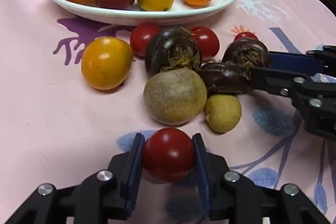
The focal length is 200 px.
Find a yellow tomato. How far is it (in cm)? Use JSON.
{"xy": [106, 63], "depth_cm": 12.9}
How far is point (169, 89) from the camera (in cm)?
11.9
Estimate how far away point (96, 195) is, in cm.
6.5
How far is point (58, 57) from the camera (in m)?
0.159
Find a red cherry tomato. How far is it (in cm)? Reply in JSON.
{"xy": [167, 154], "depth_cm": 9.9}
